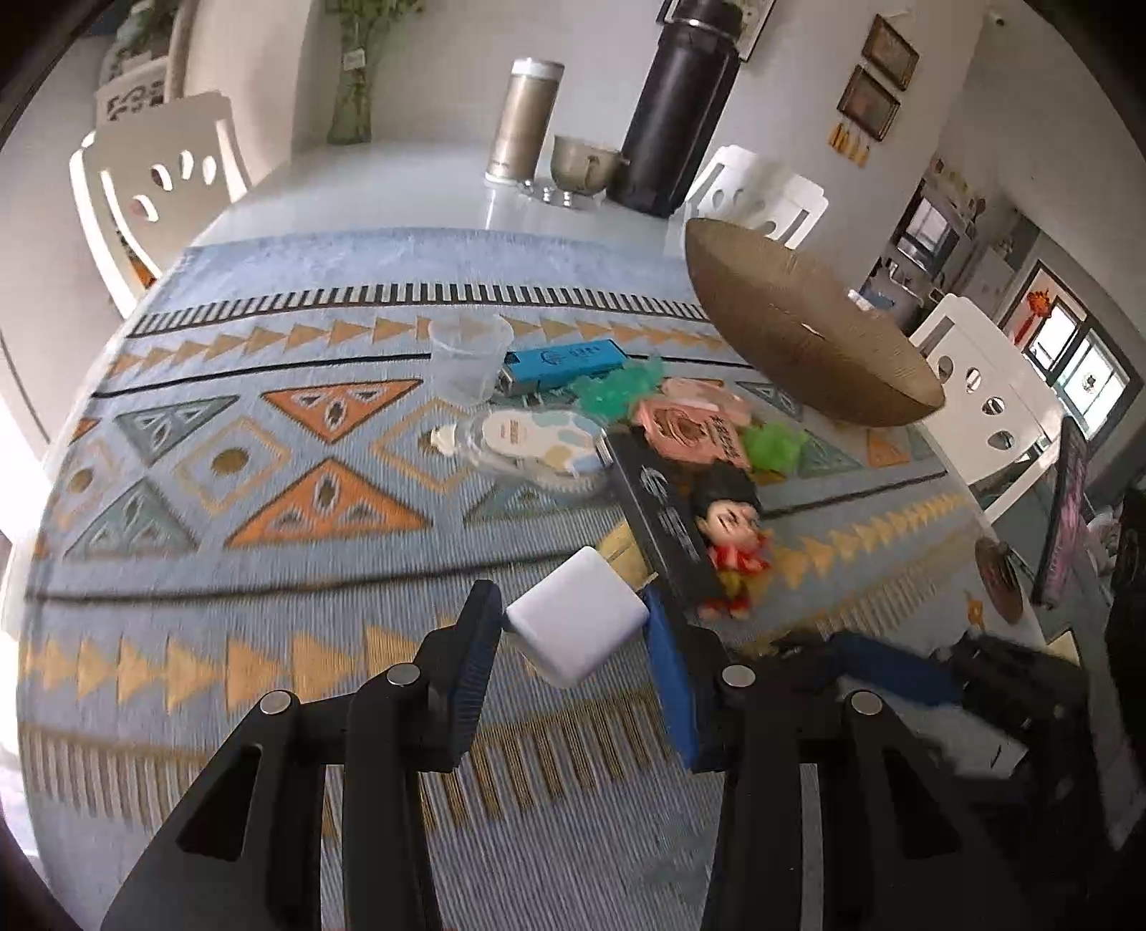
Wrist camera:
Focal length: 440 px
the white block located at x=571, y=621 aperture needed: 3 cm
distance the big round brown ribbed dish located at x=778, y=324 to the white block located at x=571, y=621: 22 cm
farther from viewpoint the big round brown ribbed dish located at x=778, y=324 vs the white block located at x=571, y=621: the big round brown ribbed dish
